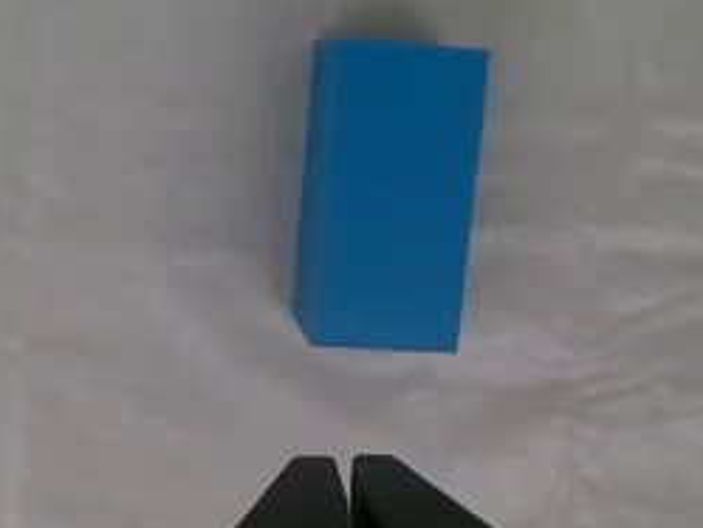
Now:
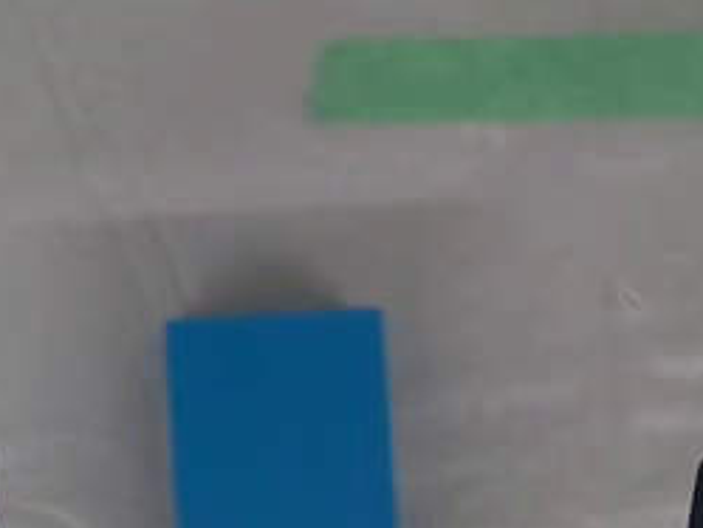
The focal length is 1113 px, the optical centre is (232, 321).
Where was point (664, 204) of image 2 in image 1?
[682, 1]
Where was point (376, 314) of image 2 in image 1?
[485, 56]
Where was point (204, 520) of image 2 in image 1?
[339, 182]
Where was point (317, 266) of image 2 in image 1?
[423, 11]
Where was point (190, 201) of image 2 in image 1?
out of view
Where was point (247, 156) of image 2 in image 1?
out of view
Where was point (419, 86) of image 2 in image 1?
out of view
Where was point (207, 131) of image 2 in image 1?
out of view
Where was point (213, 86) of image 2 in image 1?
out of view
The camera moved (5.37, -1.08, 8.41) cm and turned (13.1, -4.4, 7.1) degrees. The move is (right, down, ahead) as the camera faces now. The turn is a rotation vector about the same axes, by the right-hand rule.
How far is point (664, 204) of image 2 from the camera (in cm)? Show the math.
Match in image 1: (682, 1)
Lens distortion: small
Without the rotation = (682, 1) rotated by (-13.1, 4.4, -7.1) degrees = (735, 200)
Shift in x = 735 - 664 = 71 px
Pixels from centre = 735 - 232 = 503 px
Depth = (focal length * move right - pixels from centre * move ahead) / shift = (1113 * 5.37 - 503 * 8.41) / 71 = (5976.81 - 4230.23) / 71 = 1746.58 / 71 = 24.6 cm
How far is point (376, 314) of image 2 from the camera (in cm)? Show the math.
Match in image 1: (485, 56)
Lens distortion: small
Without the rotation = (485, 56) rotated by (-13.1, 4.4, -7.1) degrees = (549, 278)
Shift in x = 549 - 376 = 173 px
Pixels from centre = 549 - 232 = 317 px
Depth = (focal length * move right - pixels from centre * move ahead) / shift = (1113 * 5.37 - 317 * 8.41) / 173 = (5976.81 - 2665.97) / 173 = 3310.84 / 173 = 19.1 cm
